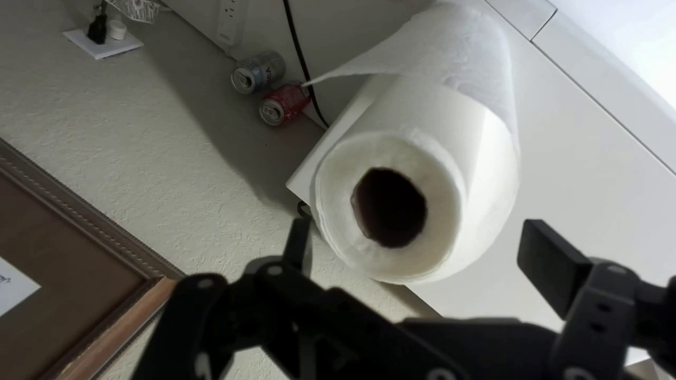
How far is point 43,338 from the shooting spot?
36.4 centimetres

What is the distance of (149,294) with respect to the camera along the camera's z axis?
0.433 meters

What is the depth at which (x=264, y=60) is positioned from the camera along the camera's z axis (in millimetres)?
758

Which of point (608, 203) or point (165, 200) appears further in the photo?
point (165, 200)

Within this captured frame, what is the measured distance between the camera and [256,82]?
0.725m

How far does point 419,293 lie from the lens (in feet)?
1.990

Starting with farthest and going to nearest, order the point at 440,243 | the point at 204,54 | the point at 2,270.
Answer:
the point at 204,54 → the point at 2,270 → the point at 440,243

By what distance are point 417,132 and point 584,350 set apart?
115 millimetres

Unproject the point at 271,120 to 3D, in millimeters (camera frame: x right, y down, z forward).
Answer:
(-134, -139, 748)

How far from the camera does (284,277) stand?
11.2 cm

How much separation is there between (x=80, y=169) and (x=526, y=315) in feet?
2.103

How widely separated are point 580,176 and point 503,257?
145 mm

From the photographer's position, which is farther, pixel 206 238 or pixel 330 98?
pixel 330 98

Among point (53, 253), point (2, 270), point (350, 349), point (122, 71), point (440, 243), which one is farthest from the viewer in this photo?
point (122, 71)

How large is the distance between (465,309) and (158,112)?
580mm

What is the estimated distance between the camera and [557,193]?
1.484 ft

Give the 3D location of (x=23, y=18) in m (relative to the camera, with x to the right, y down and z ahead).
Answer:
(-0.504, -0.277, 0.617)

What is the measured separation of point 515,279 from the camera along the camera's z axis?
1.742 ft

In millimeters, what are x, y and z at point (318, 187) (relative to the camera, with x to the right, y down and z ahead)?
(-12, -3, 204)

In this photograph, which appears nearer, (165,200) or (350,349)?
(350,349)

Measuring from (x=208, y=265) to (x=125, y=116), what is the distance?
10.95 inches

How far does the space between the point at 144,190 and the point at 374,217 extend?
43.0cm

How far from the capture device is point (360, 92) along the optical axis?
47.1 cm
